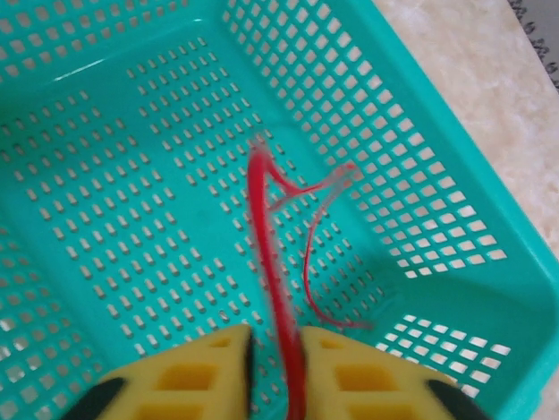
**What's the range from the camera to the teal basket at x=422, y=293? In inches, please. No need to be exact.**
10 in

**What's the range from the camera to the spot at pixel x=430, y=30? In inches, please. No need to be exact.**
14 in

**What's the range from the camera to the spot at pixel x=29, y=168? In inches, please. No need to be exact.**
9 in

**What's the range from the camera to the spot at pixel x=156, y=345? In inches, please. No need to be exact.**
9 in

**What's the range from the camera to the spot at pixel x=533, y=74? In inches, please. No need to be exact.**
15 in

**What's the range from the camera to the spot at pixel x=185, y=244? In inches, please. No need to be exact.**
9 in

